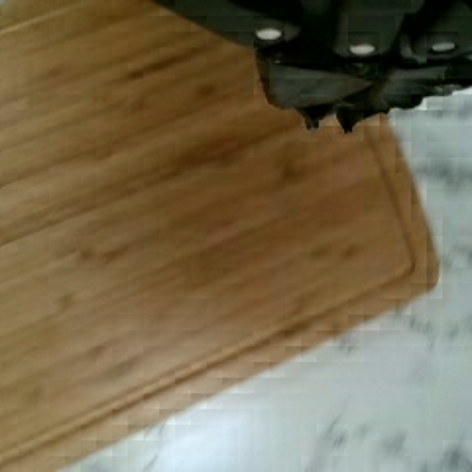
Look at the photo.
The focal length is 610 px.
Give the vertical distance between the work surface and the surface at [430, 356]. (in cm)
Around 0.0 cm.
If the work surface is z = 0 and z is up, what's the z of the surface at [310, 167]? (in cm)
Around 1.6 cm.
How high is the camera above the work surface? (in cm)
Around 39.3 cm.
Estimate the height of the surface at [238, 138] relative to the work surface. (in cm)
Around 1.6 cm.
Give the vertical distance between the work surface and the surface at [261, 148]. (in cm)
Around 1.6 cm.
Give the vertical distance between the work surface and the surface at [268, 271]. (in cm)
Around 1.6 cm.
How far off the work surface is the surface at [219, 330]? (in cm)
Around 1.5 cm.
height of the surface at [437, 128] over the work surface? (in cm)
Around 0.0 cm.
